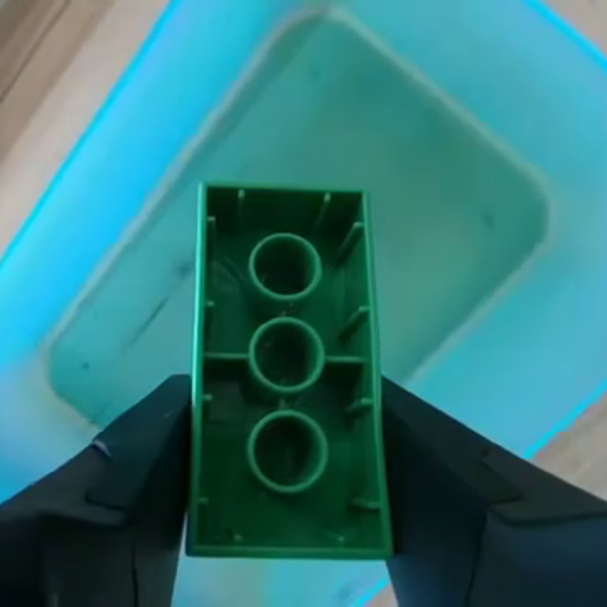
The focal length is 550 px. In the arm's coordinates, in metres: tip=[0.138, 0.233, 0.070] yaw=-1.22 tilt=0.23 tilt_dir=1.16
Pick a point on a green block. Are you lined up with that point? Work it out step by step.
Green block: pixel (289, 499)
Where the gripper would land: (278, 404)
Error right in the picture ≈ 0.004 m
Error up in the picture ≈ -0.010 m
Picture right, in the arm's axes = (cos(yaw), sin(yaw)) = (cos(-1.22), sin(-1.22)) = (0.344, -0.939)
Picture up, in the arm's axes = (-sin(yaw), cos(yaw)) = (0.939, 0.344)
Move = error right × picture right + error up × picture up = 0.004 × (0.344, -0.939) + (-0.010) × (0.939, 0.344) = (-0.008, -0.007) m
New position = tip + move = (0.138, 0.233) + (-0.008, -0.007) = (0.130, 0.226) m
Length of the move = √((-0.008)² + (-0.007)²) = 0.011 m
Lined up (within 0.02 m)? 0.011 < 0.02, so yes
